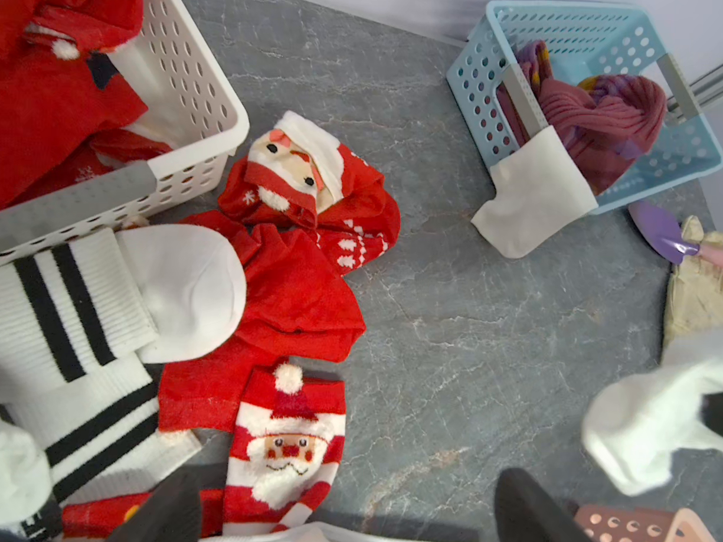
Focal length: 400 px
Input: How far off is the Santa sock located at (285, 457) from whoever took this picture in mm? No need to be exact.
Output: 255 millimetres
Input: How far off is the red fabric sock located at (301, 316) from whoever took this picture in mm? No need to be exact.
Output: 269 millimetres
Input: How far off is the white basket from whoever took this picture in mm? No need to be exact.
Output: 282 millimetres
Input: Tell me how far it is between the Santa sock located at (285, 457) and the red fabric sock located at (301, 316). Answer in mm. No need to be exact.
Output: 84 millimetres
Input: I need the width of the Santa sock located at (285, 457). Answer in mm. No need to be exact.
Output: 74 millimetres
